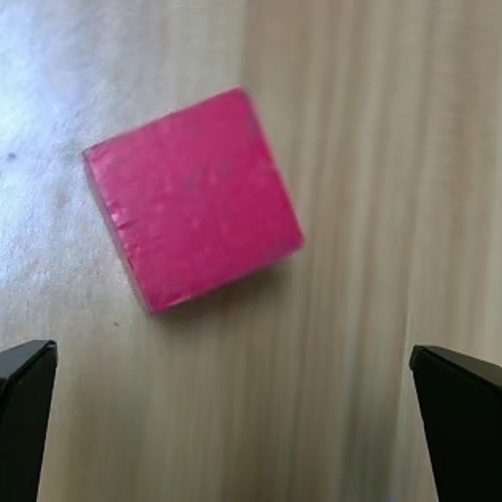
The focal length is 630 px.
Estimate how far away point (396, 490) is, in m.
0.190
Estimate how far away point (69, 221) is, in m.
0.175
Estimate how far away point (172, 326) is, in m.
0.180
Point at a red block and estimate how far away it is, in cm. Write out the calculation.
Location: (193, 191)
Endpoints: (162, 118), (229, 281)
Apparent size = sqrt((229 - 162)^2 + (281 - 118)^2) = 176 px
Real size ≈ 3.9 cm
Distance from the camera = focal length * real size / apparent size = 630 * 3.9 / 176 = 14.0 cm
